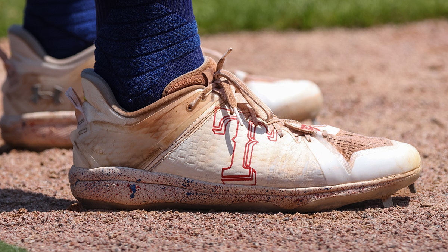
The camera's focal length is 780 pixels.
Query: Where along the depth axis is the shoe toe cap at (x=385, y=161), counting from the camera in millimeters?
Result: Approximately 684 millimeters
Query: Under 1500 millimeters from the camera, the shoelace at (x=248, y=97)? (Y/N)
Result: Y
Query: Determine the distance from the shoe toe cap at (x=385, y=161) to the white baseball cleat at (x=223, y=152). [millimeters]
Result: Approximately 143 millimeters
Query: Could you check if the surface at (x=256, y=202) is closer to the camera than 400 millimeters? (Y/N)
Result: N
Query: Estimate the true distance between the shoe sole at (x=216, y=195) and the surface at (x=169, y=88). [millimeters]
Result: Approximately 102 millimeters
